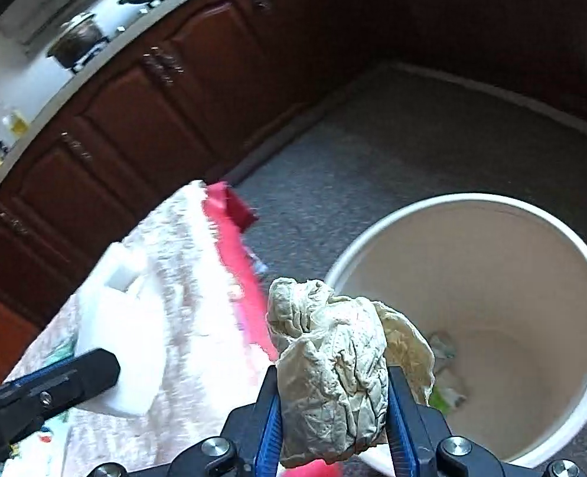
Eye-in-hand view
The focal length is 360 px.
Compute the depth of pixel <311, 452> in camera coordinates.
9.1 centimeters or so.
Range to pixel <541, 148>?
Estimated at 85.9 centimeters.
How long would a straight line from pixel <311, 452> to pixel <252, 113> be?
Looks like 141.7 centimeters.
